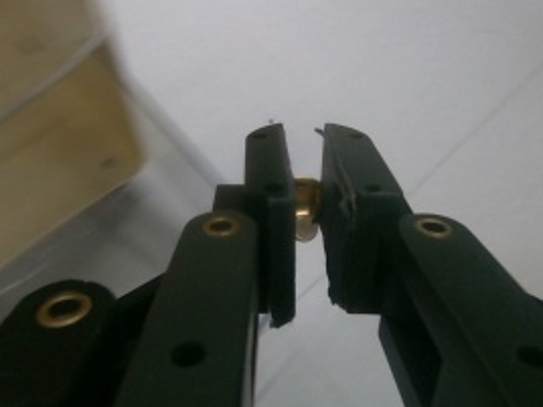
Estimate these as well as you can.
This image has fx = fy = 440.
(1) Work out whether pixel <355, 209> or pixel <501, 199> is the more distant one.
Solution: Pixel <501, 199>
(2) Now find how far pixel <519, 100> is from pixel <120, 169>. Give it in m. Round it.
Solution: Around 0.24 m
(3) please estimate depth for pixel <244, 233>
Give it in m. Round it.
Solution: Around 0.08 m
(4) How far is pixel <483, 47> away from pixel <355, 209>? Give it in m. Round it.
Solution: Around 0.26 m
(5) Depth reading at pixel <268, 241>? Give it in m. Round it.
Solution: Around 0.09 m
(6) Is pixel <120, 169> or is pixel <519, 100> the farther one from the camera?
Solution: Pixel <519, 100>
(7) Checking: how far is pixel <268, 241> from pixel <501, 199>? Give it in m. Round it.
Solution: Around 0.20 m
